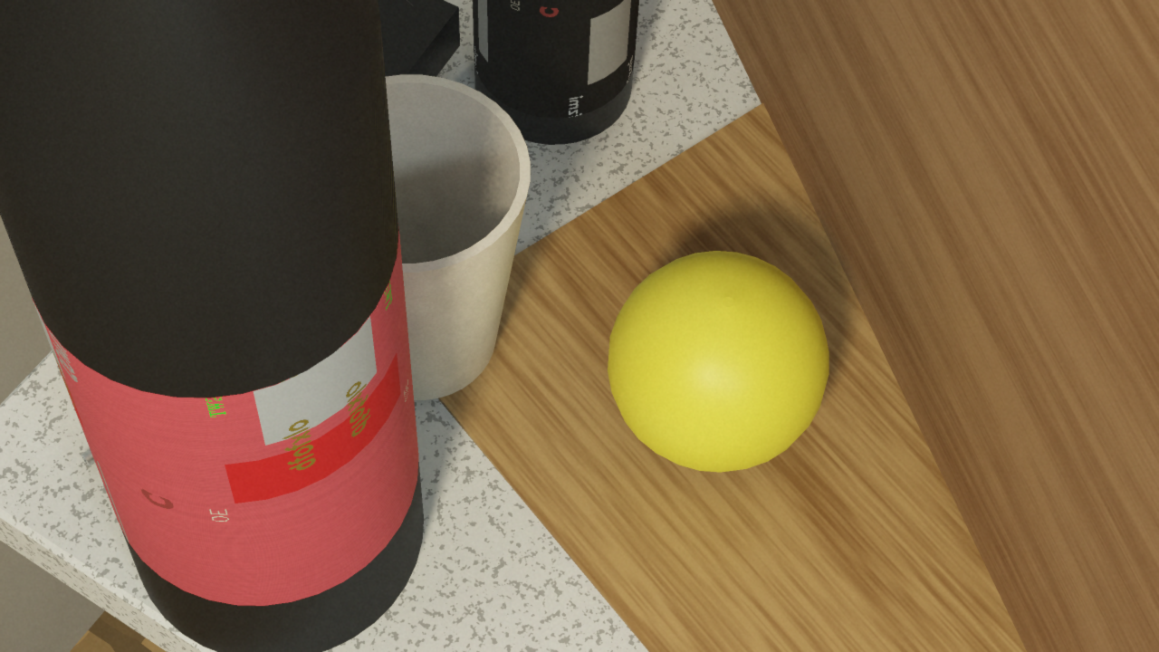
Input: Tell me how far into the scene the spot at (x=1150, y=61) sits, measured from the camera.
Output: I'd estimate 42.3 centimeters.
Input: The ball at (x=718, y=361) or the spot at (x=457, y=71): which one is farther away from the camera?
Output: Farther: the spot at (x=457, y=71)
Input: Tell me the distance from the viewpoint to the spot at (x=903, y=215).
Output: Depth: 58.6 centimeters.
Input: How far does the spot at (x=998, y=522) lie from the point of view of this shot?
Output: About 57.7 centimeters.
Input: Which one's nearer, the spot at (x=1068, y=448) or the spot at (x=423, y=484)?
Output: Pretty sure it's the spot at (x=1068, y=448).
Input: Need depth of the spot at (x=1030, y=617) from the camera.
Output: Estimated at 57.1 centimeters.
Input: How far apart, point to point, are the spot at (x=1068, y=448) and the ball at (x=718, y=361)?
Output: Straight line: 10.1 centimeters.
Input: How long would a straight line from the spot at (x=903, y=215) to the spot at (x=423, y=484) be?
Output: The distance is about 16.8 centimeters.
